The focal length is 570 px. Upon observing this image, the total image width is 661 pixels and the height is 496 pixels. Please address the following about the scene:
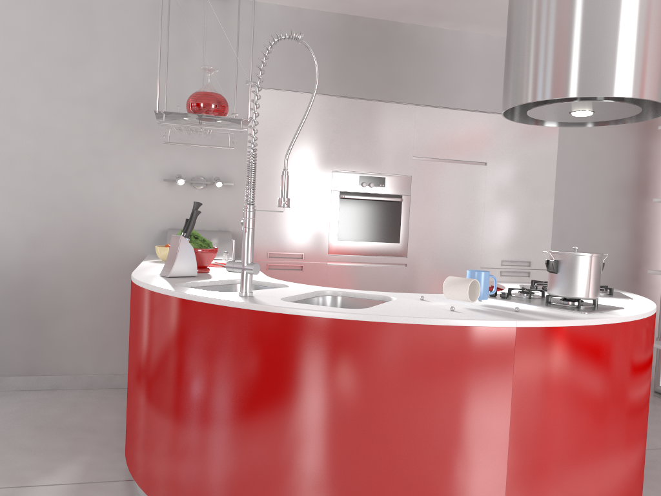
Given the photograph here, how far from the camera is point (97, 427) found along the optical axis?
3044 mm

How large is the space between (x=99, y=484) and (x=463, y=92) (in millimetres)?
3427

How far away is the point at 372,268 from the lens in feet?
13.6

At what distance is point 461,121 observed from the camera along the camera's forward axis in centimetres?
424

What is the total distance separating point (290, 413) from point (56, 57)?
9.59 feet

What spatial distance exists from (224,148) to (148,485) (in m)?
2.30

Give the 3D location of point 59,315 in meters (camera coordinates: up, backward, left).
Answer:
(-0.43, -3.64, 1.72)

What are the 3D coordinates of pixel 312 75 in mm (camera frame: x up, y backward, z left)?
(1192, -3951, 127)

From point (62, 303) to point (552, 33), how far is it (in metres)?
3.16

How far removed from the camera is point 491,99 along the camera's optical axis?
429cm

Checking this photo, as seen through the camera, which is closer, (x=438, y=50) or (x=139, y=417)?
(x=139, y=417)

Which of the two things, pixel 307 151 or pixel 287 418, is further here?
pixel 307 151

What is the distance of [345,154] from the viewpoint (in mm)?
4039

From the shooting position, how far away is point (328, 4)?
3829 millimetres

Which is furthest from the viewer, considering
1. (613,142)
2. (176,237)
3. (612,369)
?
(613,142)

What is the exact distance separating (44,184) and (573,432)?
3255 millimetres

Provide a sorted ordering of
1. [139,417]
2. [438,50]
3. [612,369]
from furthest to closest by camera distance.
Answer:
[438,50]
[139,417]
[612,369]

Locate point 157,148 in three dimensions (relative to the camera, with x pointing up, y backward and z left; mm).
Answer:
(645, -3728, 1125)

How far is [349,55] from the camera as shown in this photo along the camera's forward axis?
158 inches

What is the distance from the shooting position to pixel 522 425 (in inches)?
68.9

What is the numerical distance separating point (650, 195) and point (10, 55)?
4787 millimetres

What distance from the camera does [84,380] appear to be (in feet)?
12.1

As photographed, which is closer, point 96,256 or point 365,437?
point 365,437
